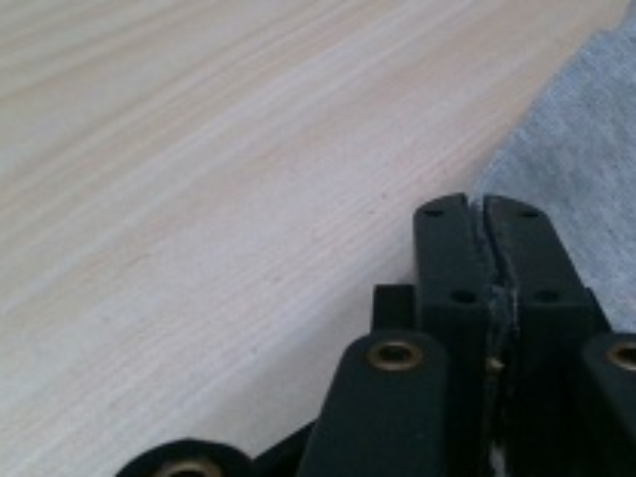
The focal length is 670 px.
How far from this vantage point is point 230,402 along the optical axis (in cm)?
15.6

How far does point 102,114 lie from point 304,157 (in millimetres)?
61

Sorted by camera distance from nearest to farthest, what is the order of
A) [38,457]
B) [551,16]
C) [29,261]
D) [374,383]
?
[374,383] < [38,457] < [29,261] < [551,16]

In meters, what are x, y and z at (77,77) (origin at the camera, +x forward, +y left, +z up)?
(0.212, 0.071, 0.049)

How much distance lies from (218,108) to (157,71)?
0.025 metres

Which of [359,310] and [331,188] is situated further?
[331,188]

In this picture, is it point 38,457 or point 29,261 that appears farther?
point 29,261

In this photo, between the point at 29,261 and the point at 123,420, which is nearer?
the point at 123,420

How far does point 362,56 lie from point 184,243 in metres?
0.085

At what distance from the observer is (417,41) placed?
0.716 ft

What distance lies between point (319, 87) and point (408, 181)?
4.5cm

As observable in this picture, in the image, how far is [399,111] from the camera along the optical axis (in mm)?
201

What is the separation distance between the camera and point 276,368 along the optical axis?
0.160 meters

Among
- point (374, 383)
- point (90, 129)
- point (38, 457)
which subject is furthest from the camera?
point (90, 129)

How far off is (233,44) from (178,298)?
0.091m

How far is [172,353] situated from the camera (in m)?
0.163

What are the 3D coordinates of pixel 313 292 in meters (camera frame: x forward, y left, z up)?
(0.170, 0.000, -0.013)

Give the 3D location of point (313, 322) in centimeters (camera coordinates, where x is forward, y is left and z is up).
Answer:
(16.6, 0.0, -2.1)

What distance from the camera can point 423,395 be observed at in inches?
2.52

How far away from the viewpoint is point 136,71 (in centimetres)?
21.3

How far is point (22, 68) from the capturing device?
0.704 feet

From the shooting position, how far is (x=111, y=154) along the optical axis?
19.6 cm

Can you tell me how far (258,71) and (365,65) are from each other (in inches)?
1.33
